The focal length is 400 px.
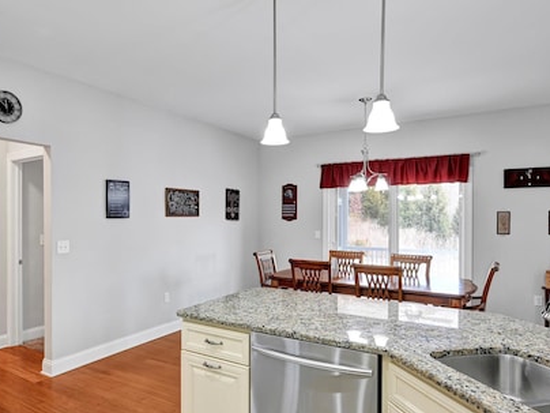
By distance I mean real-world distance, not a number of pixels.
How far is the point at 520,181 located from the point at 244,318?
4335mm

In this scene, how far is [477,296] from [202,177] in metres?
3.41

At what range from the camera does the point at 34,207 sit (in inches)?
165

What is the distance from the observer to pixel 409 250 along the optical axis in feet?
18.4

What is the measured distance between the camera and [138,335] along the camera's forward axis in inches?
166

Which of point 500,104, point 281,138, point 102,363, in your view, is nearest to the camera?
point 281,138

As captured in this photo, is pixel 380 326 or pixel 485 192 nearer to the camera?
pixel 380 326

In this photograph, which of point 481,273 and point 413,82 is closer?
point 413,82

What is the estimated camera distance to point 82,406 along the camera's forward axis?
280 centimetres

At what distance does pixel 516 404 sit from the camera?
123 cm

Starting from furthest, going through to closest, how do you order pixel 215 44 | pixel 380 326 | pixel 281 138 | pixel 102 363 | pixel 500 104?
1. pixel 500 104
2. pixel 102 363
3. pixel 215 44
4. pixel 281 138
5. pixel 380 326

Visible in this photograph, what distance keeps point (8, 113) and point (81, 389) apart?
231cm

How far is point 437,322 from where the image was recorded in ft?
6.93

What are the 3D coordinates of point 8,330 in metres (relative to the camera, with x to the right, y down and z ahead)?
(-2.94, 1.37, 4.03)

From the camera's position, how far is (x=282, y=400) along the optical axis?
1.88 metres

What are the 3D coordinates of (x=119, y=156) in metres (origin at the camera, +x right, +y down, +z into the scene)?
(-1.64, -0.53, 4.03)

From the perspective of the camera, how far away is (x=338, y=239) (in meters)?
6.08

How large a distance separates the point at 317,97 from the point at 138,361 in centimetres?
325

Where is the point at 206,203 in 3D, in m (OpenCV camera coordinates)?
(-0.96, -0.03, 5.41)

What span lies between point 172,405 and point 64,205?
77.3 inches

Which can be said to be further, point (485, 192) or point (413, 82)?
point (485, 192)

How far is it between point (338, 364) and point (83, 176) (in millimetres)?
2974

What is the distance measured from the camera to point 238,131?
233 inches
